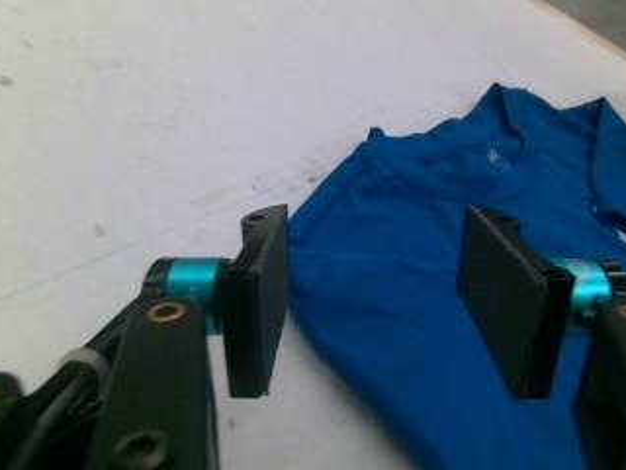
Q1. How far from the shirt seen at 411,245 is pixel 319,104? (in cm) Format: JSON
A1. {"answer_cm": 10.9}

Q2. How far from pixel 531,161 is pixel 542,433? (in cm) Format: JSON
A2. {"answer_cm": 16.7}

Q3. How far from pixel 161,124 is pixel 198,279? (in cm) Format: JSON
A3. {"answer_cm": 15.3}

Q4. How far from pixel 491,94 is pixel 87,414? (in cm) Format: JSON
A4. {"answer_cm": 29.7}

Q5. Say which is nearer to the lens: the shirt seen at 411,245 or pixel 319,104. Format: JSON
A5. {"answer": "shirt seen at 411,245"}

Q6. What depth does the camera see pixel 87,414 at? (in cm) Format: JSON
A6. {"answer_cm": 6.5}

